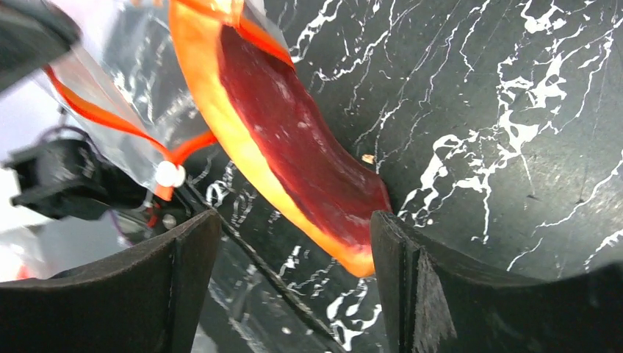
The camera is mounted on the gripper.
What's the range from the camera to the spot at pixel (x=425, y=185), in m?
0.271 m
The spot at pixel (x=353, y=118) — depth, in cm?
30.7 cm
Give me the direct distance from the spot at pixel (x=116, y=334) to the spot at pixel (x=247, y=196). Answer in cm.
30.4 cm
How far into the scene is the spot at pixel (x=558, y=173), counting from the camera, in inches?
8.9 in
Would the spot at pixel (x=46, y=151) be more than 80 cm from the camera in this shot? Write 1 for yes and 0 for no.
0
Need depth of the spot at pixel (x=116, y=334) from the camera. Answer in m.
0.068 m
